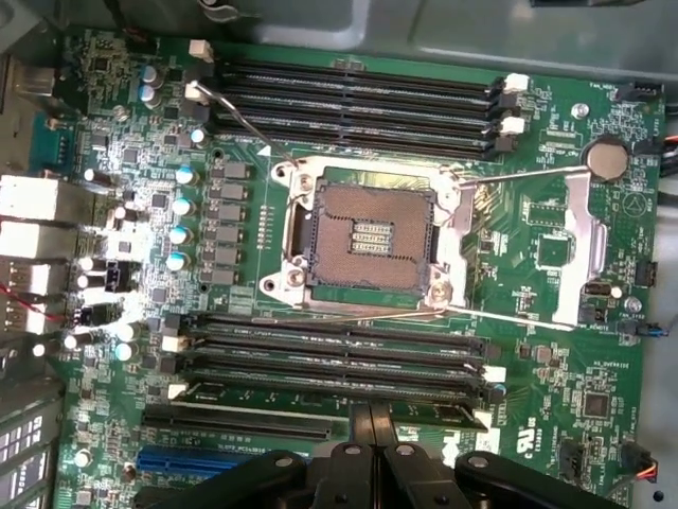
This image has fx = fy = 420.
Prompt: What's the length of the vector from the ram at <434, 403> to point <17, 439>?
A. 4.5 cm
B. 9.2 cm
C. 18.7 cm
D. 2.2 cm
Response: C

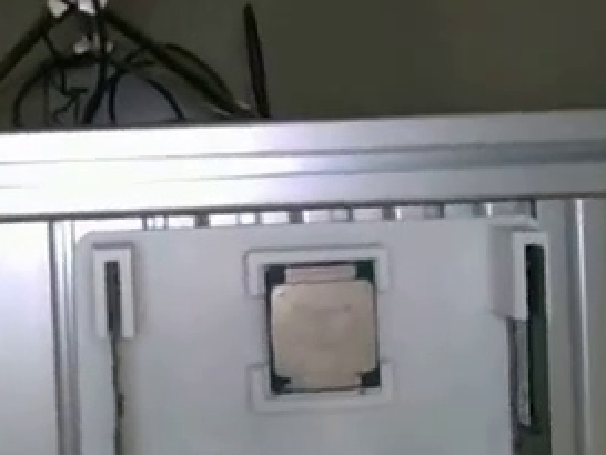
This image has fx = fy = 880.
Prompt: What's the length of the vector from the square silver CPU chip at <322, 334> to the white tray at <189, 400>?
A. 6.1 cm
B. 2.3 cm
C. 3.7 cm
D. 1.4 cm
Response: A

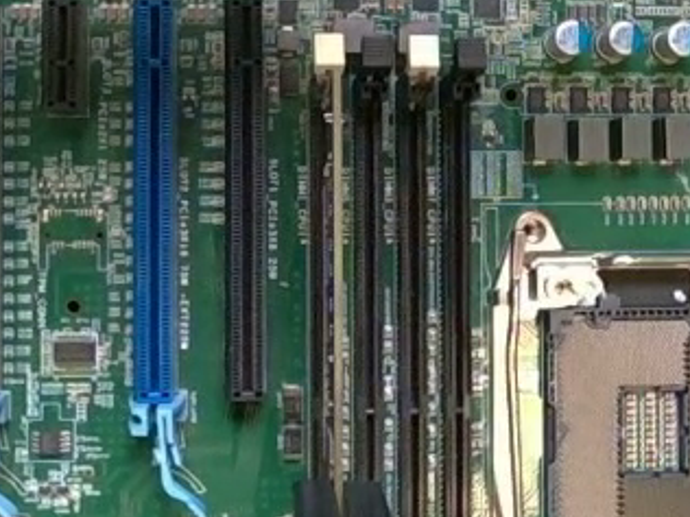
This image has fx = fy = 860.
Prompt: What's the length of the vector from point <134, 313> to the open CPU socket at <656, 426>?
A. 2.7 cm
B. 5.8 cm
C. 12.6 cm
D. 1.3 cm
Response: C

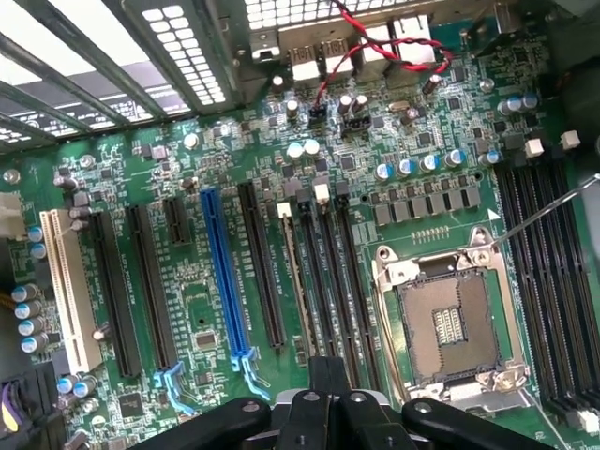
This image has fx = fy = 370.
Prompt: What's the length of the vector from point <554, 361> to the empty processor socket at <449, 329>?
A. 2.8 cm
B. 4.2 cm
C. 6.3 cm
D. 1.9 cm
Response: C

